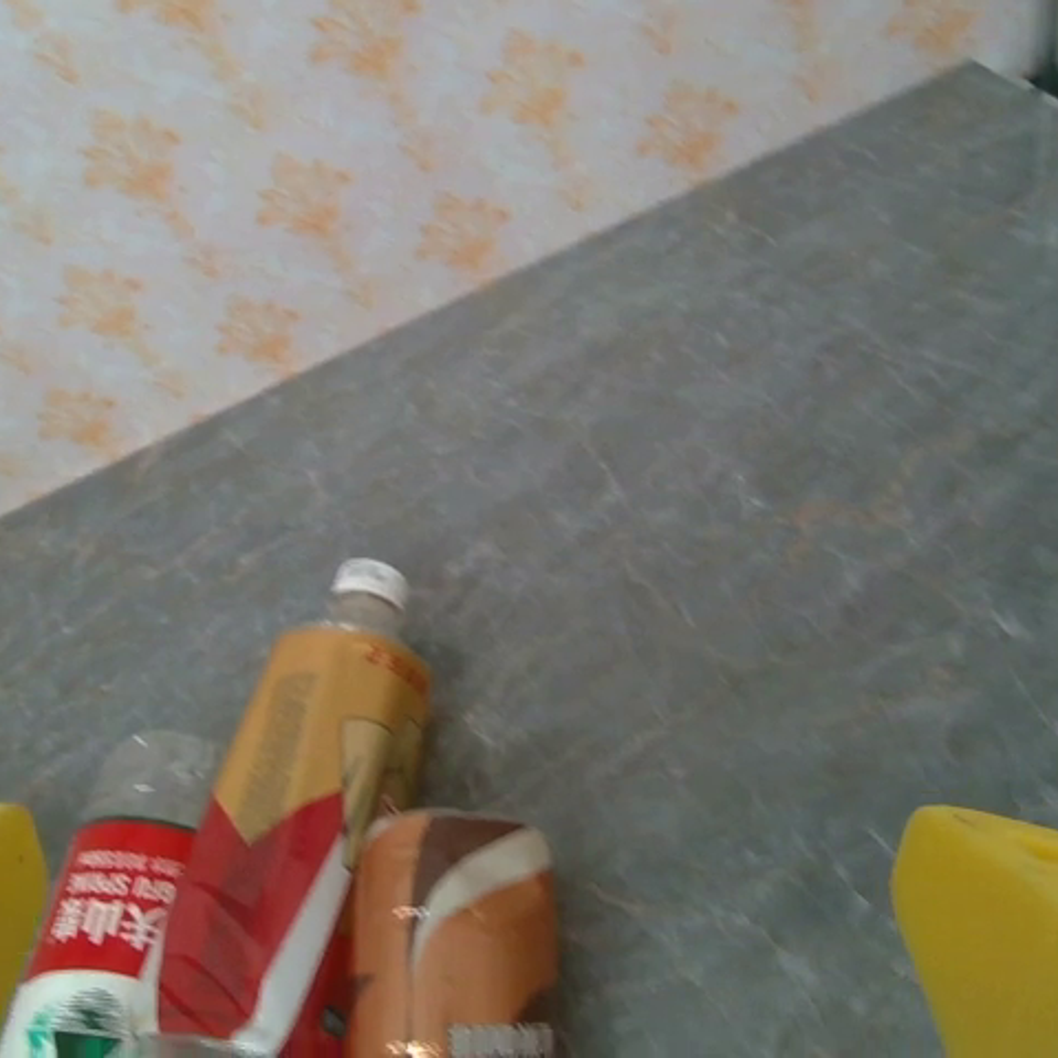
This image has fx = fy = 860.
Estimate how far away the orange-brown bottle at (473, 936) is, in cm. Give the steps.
Actual size ≈ 5.7 cm
Endpoints: (355, 932), (555, 939)
Size in pixels = √((555 − 355)² + (939 − 932)²) = 200 px
Depth = focal length × actual size / size in pixels = 860 × 5.7 / 200 = 24.5 cm
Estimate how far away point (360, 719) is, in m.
0.30
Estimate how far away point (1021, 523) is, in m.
0.30
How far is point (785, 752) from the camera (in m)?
0.28
